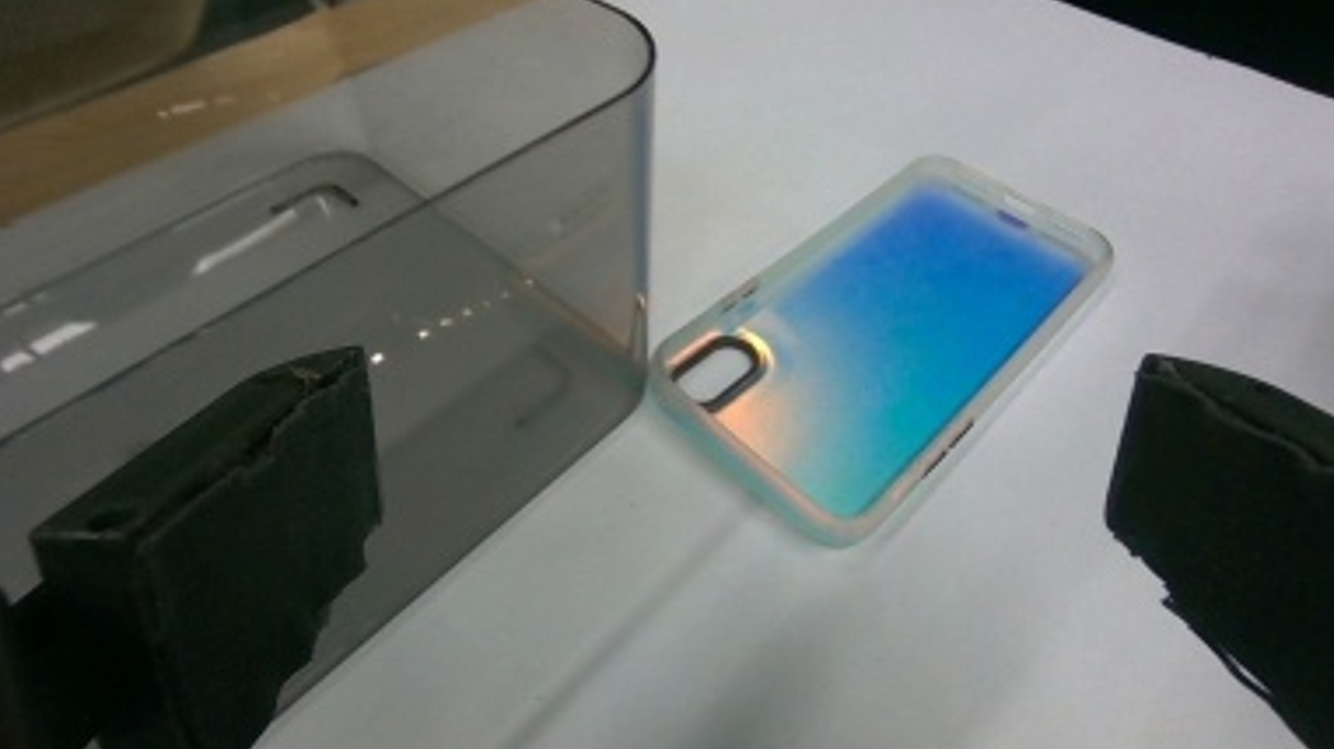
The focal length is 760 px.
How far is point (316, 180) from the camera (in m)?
0.27
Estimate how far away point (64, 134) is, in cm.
22.0
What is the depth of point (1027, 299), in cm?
23.7
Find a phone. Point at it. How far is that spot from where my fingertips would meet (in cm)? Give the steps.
Where the fingertips would meet: at (737, 404), depth ≈ 11.4 cm
Phone: at (835, 376), depth ≈ 21.7 cm
Ahead = object depth - fingertip depth = 21.7 - 11.4 = 10.3 cm
Right of the fingertips ≈ 3.7 cm
Down from the fingertips ≈ -0.1 cm
Distance = √(ahead² + right² + down²) = √(10.3² + 3.7² + (-0.1)²) = 10.9 cm
